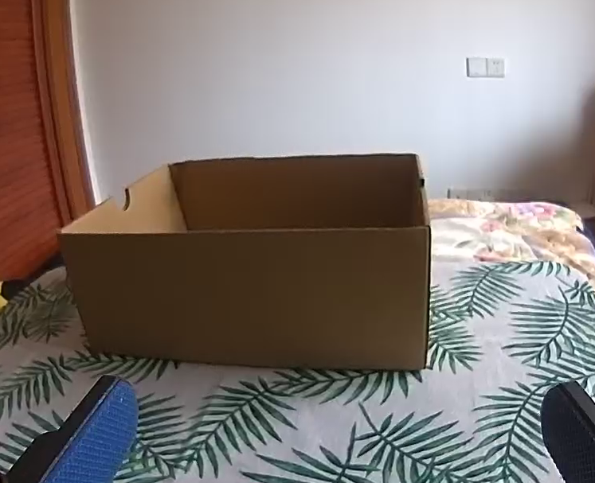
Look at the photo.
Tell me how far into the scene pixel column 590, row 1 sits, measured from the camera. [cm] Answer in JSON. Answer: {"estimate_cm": 171.2}
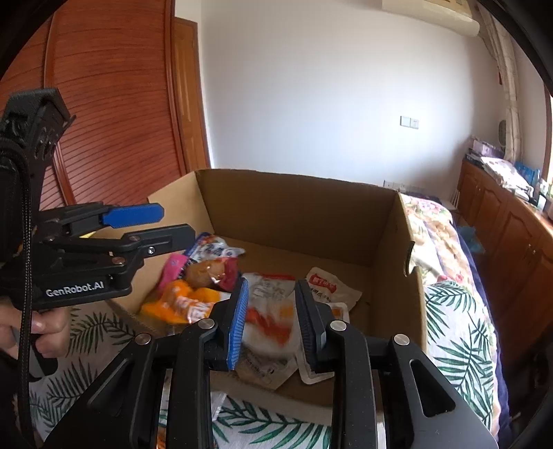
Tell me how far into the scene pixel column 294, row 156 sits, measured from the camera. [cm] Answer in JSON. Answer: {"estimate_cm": 187.8}
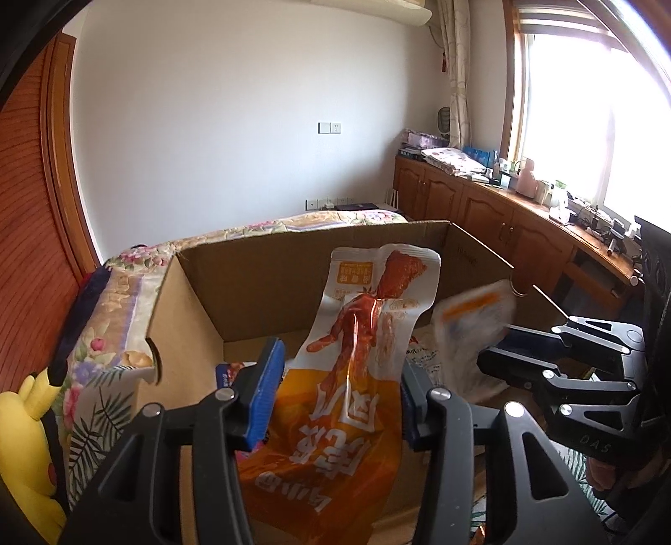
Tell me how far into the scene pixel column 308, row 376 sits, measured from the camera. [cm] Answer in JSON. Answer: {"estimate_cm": 10.0}
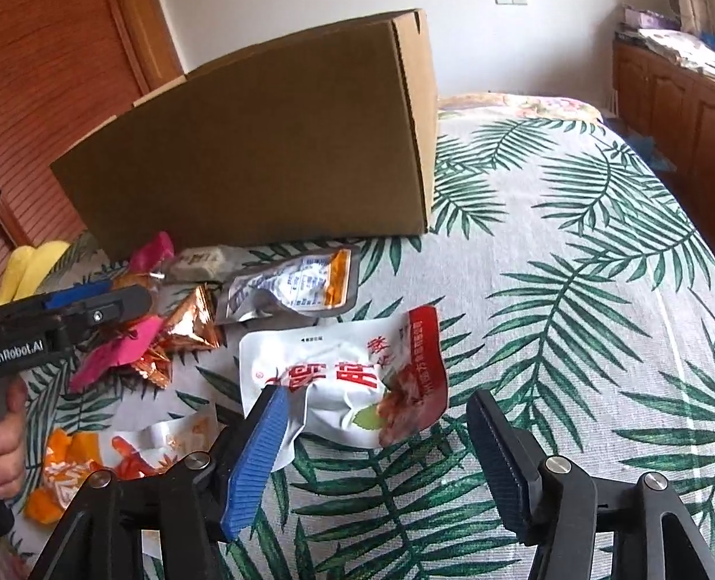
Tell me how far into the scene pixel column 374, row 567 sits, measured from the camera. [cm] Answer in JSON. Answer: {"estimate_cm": 9.2}
